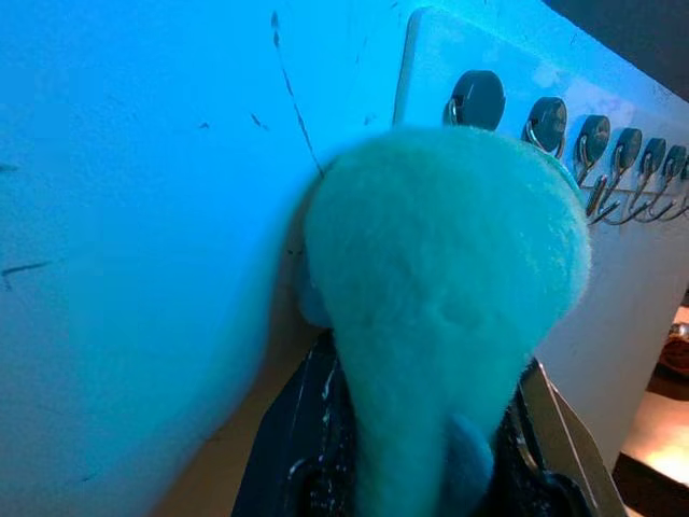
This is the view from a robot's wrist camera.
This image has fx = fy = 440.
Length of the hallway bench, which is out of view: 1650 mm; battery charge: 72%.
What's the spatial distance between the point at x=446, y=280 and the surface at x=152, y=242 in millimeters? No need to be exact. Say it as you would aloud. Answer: Fifty-two millimetres.
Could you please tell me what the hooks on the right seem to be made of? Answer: The hooks seem to be made of shiny metal.
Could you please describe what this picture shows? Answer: A fuzzy teal object, possibly a soft toy, is held between dark gripper jaws in front of a scuffed, blue-lit wall with a row of hooks mounted on it.
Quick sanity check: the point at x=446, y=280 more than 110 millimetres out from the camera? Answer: No.
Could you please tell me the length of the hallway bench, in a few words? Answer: It is 1650 mm.
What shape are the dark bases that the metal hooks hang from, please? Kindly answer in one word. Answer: Round
